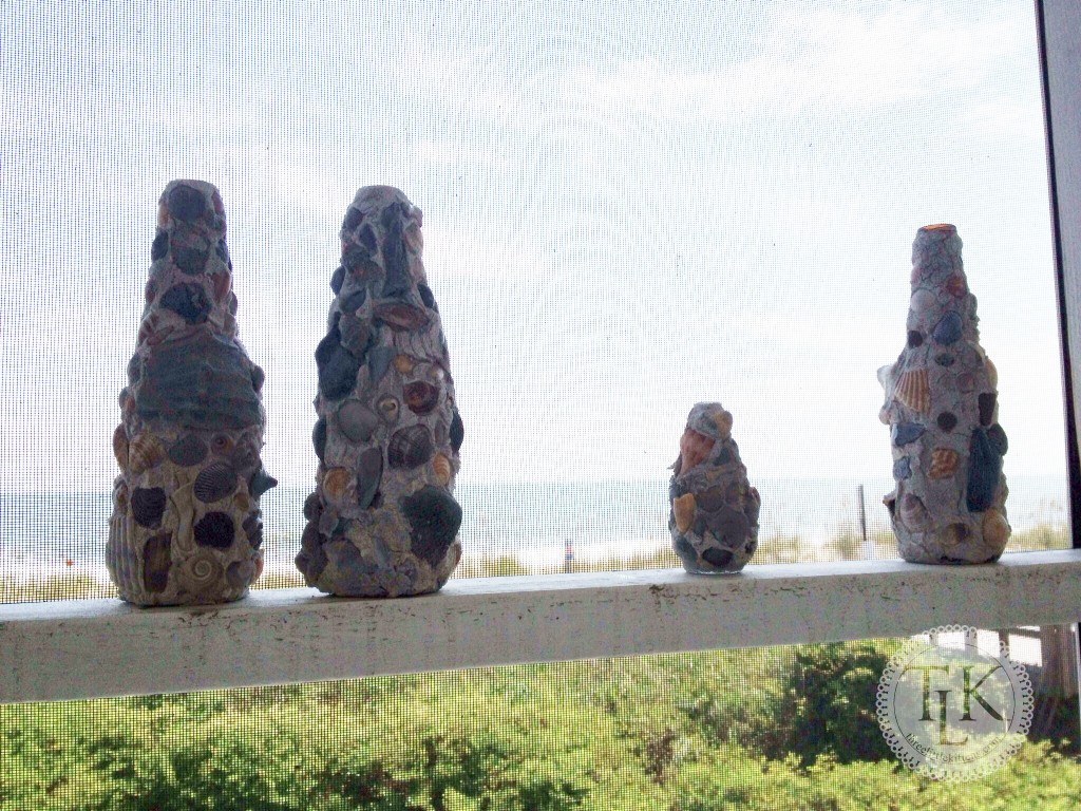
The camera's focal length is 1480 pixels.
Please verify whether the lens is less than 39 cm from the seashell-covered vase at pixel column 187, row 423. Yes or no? no
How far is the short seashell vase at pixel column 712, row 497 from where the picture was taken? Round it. The short seashell vase at pixel column 712, row 497 appears at a camera distance of 94 cm.
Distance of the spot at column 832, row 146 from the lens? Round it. The distance from the camera to the spot at column 832, row 146 is 114 cm.
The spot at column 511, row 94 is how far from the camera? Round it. The spot at column 511, row 94 is at a depth of 107 cm.
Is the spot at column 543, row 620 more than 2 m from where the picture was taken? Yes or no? no
